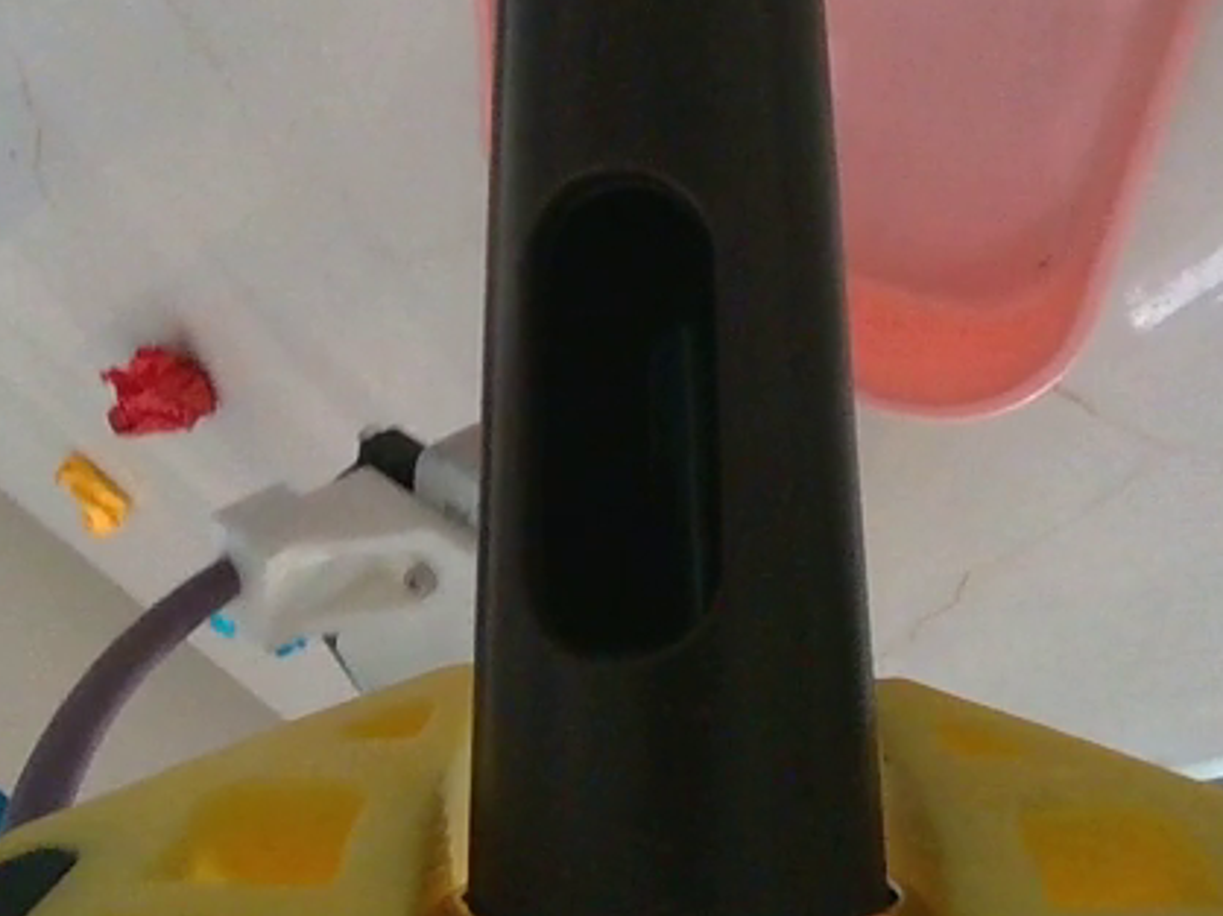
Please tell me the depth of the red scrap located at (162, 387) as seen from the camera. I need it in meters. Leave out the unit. 0.466
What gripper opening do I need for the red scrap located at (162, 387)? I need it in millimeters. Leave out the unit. 38
